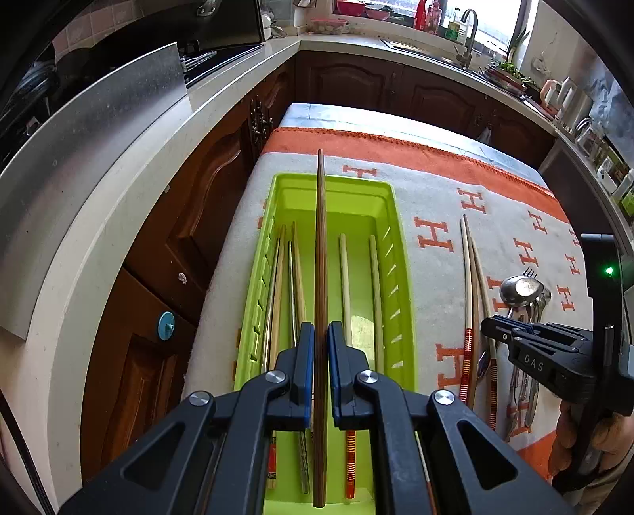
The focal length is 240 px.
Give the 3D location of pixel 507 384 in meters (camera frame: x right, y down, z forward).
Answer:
(0.199, 0.120, 0.172)

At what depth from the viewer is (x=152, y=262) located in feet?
0.728

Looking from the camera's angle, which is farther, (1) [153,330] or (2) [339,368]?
(1) [153,330]

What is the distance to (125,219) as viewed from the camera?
14.7 cm

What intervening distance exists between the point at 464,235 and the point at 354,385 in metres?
0.263

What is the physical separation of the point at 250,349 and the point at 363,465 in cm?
12.9

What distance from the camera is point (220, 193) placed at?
0.368 meters

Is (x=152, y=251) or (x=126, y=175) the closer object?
(x=126, y=175)

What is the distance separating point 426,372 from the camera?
0.600 ft

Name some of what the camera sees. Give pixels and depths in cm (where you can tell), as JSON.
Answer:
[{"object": "dark chopstick", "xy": [320, 253]}, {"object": "green tray", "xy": [400, 253], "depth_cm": 19.1}]

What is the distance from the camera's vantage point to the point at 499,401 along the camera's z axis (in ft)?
0.539

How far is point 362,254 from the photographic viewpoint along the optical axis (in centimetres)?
23.6

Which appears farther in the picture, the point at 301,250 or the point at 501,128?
the point at 501,128

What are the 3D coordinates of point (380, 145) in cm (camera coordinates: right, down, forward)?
(10.2, -19.5, 34.0)

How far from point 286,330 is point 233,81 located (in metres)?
0.339

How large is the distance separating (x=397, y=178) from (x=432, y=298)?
0.173 meters

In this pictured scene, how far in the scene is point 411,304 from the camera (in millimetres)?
163

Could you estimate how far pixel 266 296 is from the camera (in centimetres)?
19.9
